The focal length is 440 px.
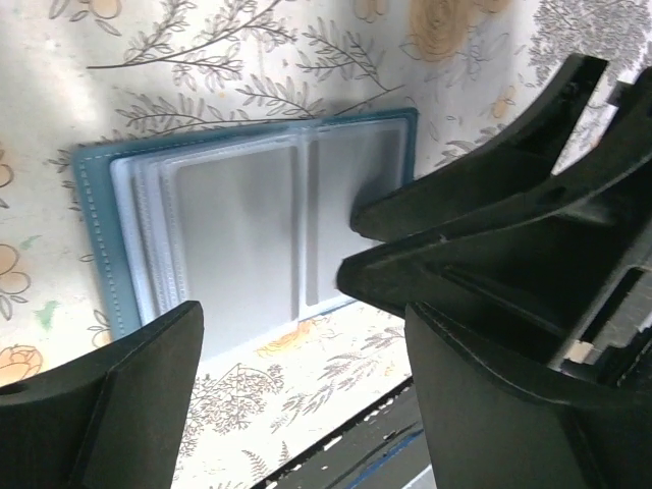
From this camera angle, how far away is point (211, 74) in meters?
0.160

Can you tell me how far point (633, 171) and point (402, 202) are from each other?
0.315ft

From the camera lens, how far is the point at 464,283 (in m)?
0.153

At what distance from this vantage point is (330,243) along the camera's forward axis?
8.78 inches

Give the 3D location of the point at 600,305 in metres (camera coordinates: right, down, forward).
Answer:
(0.082, 0.018, 0.133)

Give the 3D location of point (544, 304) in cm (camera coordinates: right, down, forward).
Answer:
(7.2, 2.0, 14.7)

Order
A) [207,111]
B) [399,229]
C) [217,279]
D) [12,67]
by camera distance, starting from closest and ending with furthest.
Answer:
[12,67], [207,111], [217,279], [399,229]

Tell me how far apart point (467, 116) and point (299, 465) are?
0.242m

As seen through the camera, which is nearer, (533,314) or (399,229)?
(533,314)

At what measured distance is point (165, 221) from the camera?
6.72 inches

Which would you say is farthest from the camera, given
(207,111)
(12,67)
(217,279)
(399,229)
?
(399,229)

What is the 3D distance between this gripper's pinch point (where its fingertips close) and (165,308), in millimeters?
71

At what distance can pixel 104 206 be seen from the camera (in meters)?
0.155

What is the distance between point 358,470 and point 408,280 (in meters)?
0.234

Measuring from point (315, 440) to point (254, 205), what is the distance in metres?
0.177

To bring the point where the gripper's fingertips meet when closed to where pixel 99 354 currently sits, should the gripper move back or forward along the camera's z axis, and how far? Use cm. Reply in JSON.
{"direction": "back", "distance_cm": 5.6}

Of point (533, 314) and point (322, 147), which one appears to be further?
point (322, 147)

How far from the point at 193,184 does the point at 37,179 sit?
53 millimetres

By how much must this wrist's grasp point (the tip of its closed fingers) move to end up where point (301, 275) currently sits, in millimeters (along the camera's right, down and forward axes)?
(-6, -5, 72)

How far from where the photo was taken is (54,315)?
6.30 inches

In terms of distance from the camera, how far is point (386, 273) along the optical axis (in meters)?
0.161

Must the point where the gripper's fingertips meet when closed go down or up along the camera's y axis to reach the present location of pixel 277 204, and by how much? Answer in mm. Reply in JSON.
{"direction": "up", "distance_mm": 38}

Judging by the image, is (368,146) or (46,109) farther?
(368,146)

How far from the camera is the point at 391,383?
0.313 metres

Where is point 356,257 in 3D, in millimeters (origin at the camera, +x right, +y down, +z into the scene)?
(11, 5, 166)

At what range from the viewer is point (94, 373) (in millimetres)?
81

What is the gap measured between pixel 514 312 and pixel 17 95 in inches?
6.73
